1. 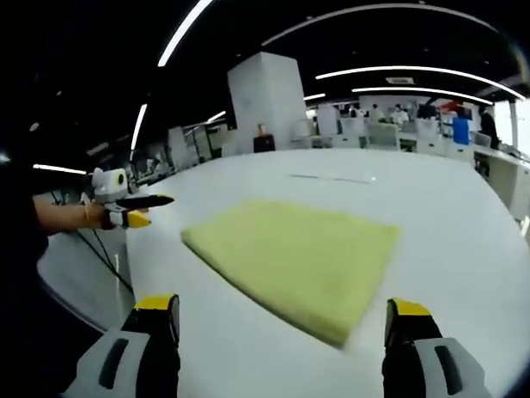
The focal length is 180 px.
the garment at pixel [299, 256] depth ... 9.3 inches
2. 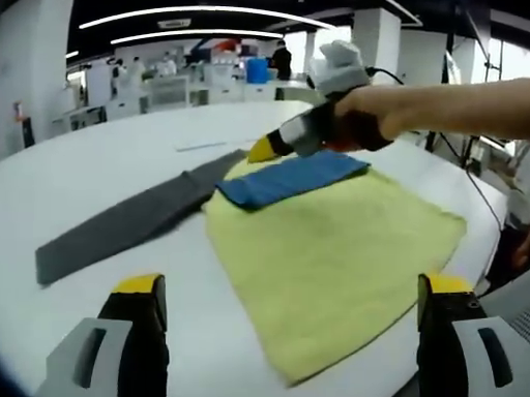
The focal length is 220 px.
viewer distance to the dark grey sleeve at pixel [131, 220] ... 10.6 inches
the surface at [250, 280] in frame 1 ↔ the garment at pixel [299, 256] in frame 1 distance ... 2.9 inches
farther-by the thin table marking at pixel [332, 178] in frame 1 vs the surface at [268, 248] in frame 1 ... 9.8 inches
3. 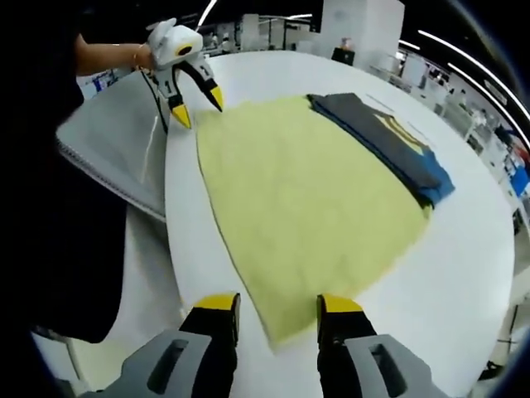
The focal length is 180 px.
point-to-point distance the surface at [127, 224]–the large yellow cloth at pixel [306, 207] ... 8.0 inches
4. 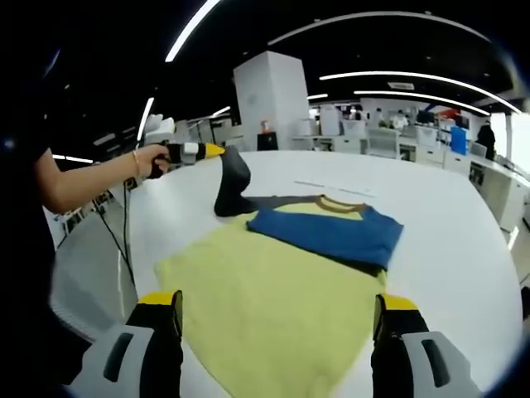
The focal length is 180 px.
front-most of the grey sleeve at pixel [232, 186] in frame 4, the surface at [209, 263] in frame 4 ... The surface at [209, 263] in frame 4
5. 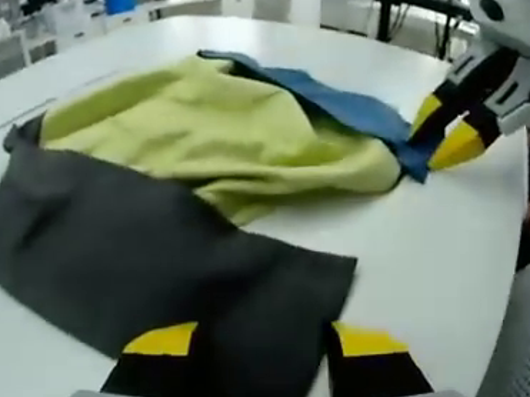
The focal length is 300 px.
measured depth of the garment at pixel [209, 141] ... 7.9 inches
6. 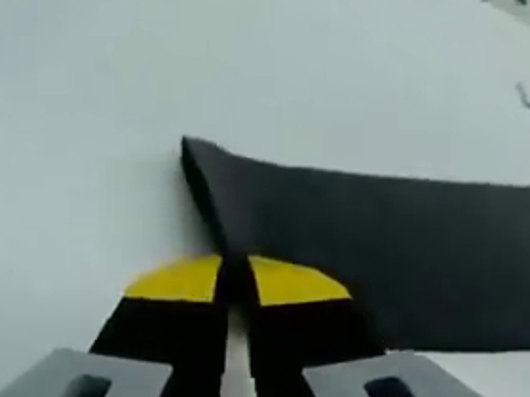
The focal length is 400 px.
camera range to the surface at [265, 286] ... 4.1 inches
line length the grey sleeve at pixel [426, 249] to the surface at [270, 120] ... 4.5 inches
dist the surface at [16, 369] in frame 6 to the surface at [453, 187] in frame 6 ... 9.3 inches
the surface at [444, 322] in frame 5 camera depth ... 4.8 inches
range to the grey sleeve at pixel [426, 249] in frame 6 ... 7.4 inches
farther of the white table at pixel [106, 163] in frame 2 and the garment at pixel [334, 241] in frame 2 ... The white table
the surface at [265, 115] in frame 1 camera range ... 116.7 inches
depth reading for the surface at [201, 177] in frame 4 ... 37.6 inches
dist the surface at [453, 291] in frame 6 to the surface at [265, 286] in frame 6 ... 4.4 inches
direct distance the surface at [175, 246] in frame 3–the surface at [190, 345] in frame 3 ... 4.5 inches
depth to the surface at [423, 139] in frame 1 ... 57.2 inches
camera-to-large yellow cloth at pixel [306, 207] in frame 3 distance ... 6.6 inches
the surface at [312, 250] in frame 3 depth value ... 5.6 inches
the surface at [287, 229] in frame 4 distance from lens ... 13.7 inches
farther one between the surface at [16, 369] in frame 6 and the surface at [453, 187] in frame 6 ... The surface at [453, 187] in frame 6
